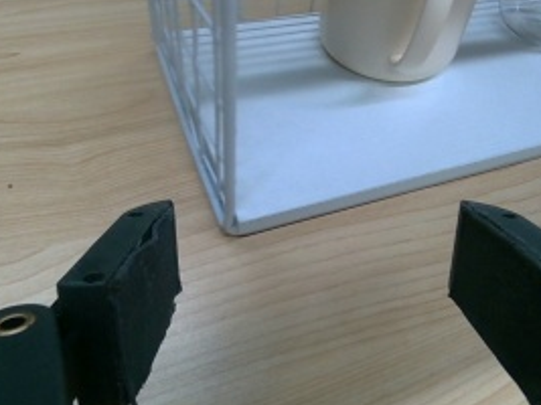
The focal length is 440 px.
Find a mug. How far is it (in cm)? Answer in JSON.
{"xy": [394, 17], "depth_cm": 21.9}
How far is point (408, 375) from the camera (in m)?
0.17
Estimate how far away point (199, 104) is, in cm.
23.2
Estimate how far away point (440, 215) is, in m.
0.22
